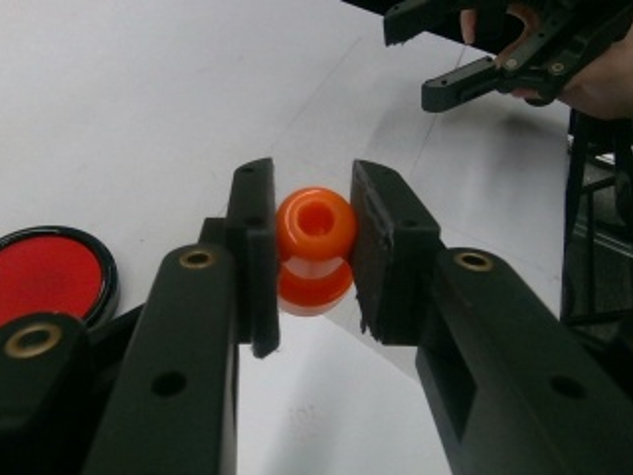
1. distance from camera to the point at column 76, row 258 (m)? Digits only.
0.196
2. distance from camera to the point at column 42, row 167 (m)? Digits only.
0.238
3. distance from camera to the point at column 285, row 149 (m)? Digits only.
0.291
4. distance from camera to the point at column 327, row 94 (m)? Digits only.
0.340
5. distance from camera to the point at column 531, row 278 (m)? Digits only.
0.270
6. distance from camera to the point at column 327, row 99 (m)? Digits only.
0.335
